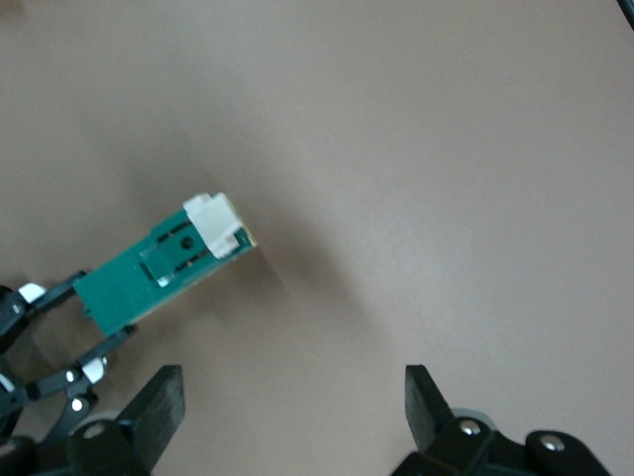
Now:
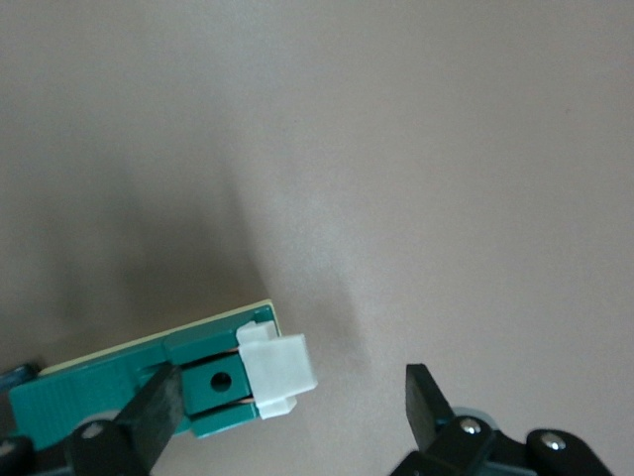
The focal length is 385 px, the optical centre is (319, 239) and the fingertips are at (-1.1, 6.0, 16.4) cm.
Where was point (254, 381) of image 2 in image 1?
[203, 234]
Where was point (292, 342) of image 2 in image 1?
[217, 200]
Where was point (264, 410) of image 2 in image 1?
[215, 251]
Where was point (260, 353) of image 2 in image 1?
[201, 215]
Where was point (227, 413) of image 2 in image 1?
[196, 262]
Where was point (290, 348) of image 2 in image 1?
[217, 205]
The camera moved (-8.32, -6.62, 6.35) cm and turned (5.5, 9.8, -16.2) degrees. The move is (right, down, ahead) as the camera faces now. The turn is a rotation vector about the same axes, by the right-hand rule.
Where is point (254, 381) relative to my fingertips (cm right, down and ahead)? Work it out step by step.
In image 1: (203, 234)
Lens distortion: small
With the camera's turn undone = (203, 234) rotated by (-5.5, -9.8, 16.2) degrees = (129, 227)
Disparity in y = 227 − 381 = -154 px
Pixels from centre = 227 − 239 = -12 px
Depth = (focal length × move down − pixels from centre × move ahead) ÷ disparity = (385 × (-6.62) − (-12) × 6.35) ÷ (-154) = (-2548.7 − (-76.2)) ÷ (-154) = -2472.5 ÷ (-154) = 16.1 cm
Right of the camera = (x − centre x) × depth ÷ focal length = (254 − 319) × 16.1 ÷ 385 = -2.7 cm
Down from the camera = (y − centre y) × depth ÷ focal length = (381 − 239) × 16.1 ÷ 385 = 5.9 cm
Offset = (right, down, depth) − fingertips = (-2.7, 5.9, 16.1) − (-1.1, 6.0, 16.4) = (-1.6, -0.1, -0.3) cm
Would closing now pinch that exact spot? yes
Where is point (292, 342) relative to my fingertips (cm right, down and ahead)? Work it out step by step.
In image 1: (217, 200)
Lens distortion: small
With the camera's turn undone = (217, 200) rotated by (-5.5, -9.8, 16.2) degrees = (155, 198)
Disparity in y = 198 − 342 = -144 px
Pixels from centre = 198 − 239 = -41 px
Depth = (focal length × move down − pixels from centre × move ahead) ÷ disparity = (385 × (-6.62) − (-41) × 6.35) ÷ (-144) = (-2548.7 − (-260.35)) ÷ (-144) = -2288.35 ÷ (-144) = 15.9 cm
Right of the camera = (x − centre x) × depth ÷ focal length = (292 − 319) × 15.9 ÷ 385 = -1.1 cm
Down from the camera = (y − centre y) × depth ÷ focal length = (342 − 239) × 15.9 ÷ 385 = 4.3 cm
Offset = (right, down, depth) − fingertips = (-1.1, 4.3, 15.9) − (-1.1, 6.0, 16.4) = (0.0, -1.7, -0.5) cm
Would closing now pinch that exact spot? maybe
